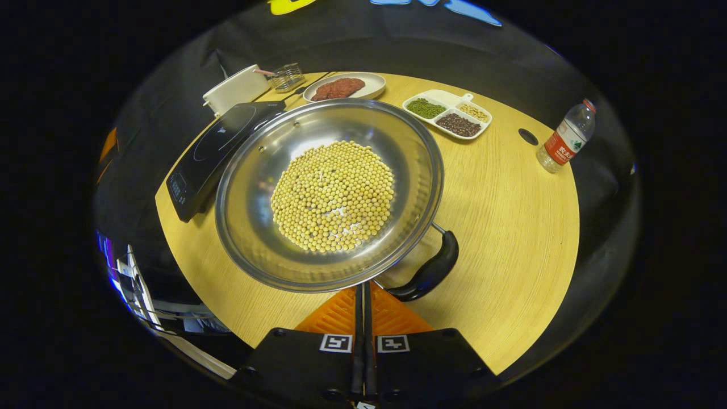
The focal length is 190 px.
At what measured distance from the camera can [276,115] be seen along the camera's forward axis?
0.298 meters

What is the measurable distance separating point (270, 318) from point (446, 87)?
66.2 cm

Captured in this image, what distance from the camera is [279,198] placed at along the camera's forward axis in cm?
22.1

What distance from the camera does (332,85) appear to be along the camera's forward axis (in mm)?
350

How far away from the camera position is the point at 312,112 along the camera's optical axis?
0.217 meters

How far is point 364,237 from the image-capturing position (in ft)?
0.624

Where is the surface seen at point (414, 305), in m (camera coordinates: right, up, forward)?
(0.055, -0.120, 0.169)

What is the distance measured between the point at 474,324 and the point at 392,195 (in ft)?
0.673

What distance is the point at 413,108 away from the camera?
0.963ft

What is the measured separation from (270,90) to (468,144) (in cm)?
69.3

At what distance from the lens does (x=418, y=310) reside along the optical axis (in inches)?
6.52

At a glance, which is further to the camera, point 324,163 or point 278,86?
point 278,86

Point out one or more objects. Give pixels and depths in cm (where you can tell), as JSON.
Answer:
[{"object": "wooden table", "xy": [511, 227], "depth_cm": 18.7}, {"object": "steel pot", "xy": [329, 193], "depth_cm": 21.5}, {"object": "induction cooktop", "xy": [218, 147], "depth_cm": 26.5}, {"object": "water bottle", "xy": [565, 139]}]

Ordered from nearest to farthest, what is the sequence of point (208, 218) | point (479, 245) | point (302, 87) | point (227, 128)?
point (479, 245), point (208, 218), point (227, 128), point (302, 87)

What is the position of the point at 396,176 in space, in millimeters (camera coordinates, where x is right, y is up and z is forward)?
(37, 42, 204)

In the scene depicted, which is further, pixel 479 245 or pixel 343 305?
pixel 479 245

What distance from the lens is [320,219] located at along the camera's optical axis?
20.5cm

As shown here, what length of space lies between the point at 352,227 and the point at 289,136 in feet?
0.577
